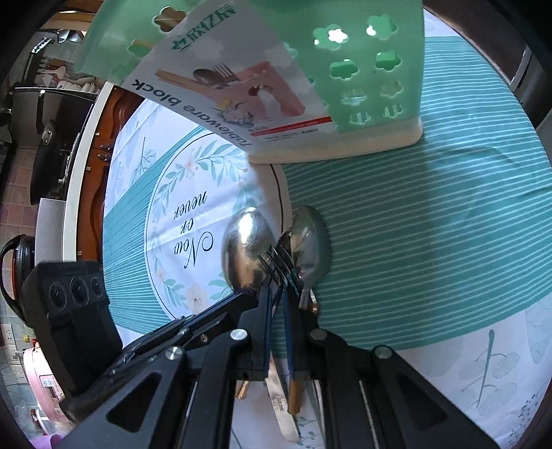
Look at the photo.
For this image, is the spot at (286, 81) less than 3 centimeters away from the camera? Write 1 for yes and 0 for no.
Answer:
0
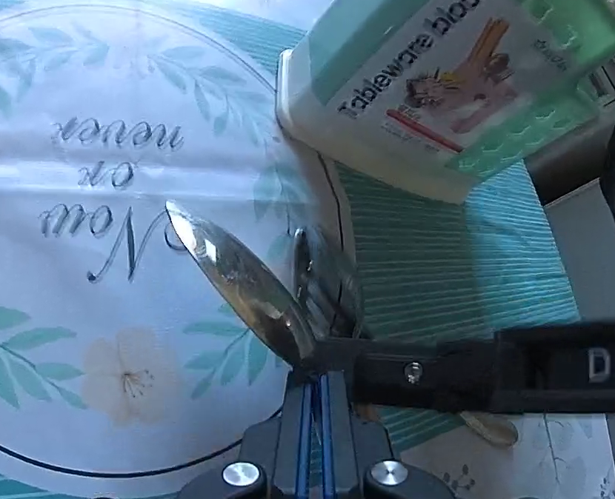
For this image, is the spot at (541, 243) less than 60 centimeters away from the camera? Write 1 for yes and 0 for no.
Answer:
1
